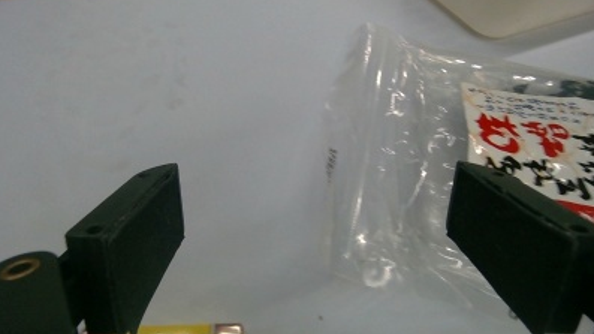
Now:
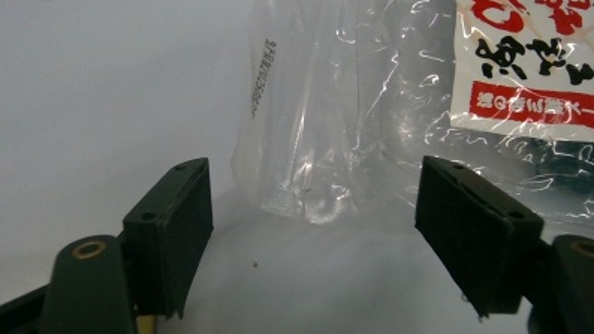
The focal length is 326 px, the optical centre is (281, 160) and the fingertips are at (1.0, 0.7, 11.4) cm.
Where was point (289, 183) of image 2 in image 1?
[349, 255]
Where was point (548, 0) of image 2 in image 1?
[537, 131]
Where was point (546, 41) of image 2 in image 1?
[538, 161]
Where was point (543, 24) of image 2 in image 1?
[534, 148]
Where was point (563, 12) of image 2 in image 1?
[548, 140]
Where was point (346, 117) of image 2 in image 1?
[390, 208]
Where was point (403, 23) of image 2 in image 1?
[430, 142]
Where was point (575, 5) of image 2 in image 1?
[557, 135]
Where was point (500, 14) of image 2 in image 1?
[501, 139]
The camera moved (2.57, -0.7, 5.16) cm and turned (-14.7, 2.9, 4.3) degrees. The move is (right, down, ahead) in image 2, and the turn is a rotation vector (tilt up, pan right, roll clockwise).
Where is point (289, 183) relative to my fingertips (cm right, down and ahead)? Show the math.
Match in image 1: (349, 255)
Lens distortion: small
Without the rotation = (349, 255) rotated by (14.7, -2.9, -4.3) degrees = (333, 164)
Shift in x = 333 − 289 = 44 px
Pixels from centre = 333 − 281 = 52 px
Depth = (focal length × move right − pixels from centre × move ahead) / shift = (326 × 2.57 − 52 × 5.16) / 44 = (837.82 − 268.32) / 44 = 569.5 / 44 = 12.9 cm
Right of the camera = (x − centre x) × depth / focal length = (289 − 281) × 12.9 / 326 = 0.3 cm
Down from the camera = (y − centre y) × depth / focal length = (183 − 160) × 12.9 / 326 = 0.9 cm
From the fingertips = (right, down, depth) − fingertips = (0.3, 0.9, 12.9) − (1.0, 0.7, 11.4) = (-0.7, 0.2, 1.5) cm
Would closing now pinch that exact spot? no
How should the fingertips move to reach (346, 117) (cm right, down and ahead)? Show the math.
Match in image 1: (390, 208)
Lens distortion: small
Without the rotation = (390, 208) rotated by (14.7, -2.9, -4.3) degrees = (372, 116)
Shift in x = 372 − 346 = 26 px
Pixels from centre = 372 − 281 = 91 px
Depth = (focal length × move right − pixels from centre × move ahead) / shift = (326 × 2.57 − 91 × 5.16) / 26 = (837.82 − 469.56) / 26 = 368.26 / 26 = 14.2 cm
Right of the camera = (x − centre x) × depth / focal length = (346 − 281) × 14.2 / 326 = 2.8 cm
Down from the camera = (y − centre y) × depth / focal length = (117 − 160) × 14.2 / 326 = -1.9 cm
From the fingertips = (right, down, depth) − fingertips = (2.8, -1.9, 14.2) − (1.0, 0.7, 11.4) = (1.8, -2.6, 2.8) cm
Would closing now pinch that exact spot? no
